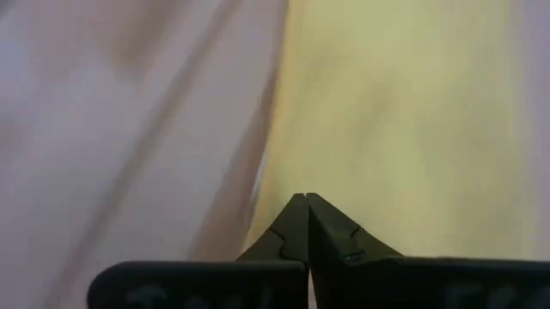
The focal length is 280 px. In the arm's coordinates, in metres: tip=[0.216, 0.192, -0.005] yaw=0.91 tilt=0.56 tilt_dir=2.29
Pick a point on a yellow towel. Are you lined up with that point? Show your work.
Yellow towel: at (396, 138)
Going straight down, the gripper lands at: (294, 204)
Offset right in the picture ≈ 0.052 m
Offset up in the picture ≈ 0.033 m
Picture right, in the arm's axes = (cos(yaw), sin(yaw)) = (cos(0.91), sin(0.91)) = (0.614, 0.790)
Picture up, in the arm's axes = (-sin(yaw), cos(yaw)) = (-0.790, 0.614)
Move = offset right × picture right + offset up × picture up = 0.052 × (0.614, 0.790) + 0.033 × (-0.790, 0.614) = (0.006, 0.061) m
Goal = tip + move = (0.216, 0.192) + (0.006, 0.061) = (0.222, 0.253) m
Distance to move = √(0.006² + 0.061²) = 0.061 m
Lined up (within 0.02 m)? 0.061 ≥ 0.02, so no
